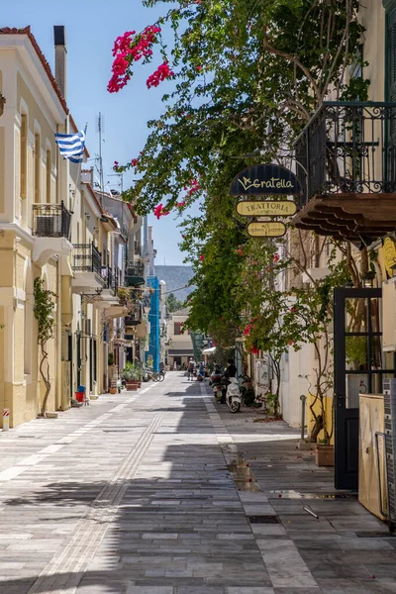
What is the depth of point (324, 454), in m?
15.680
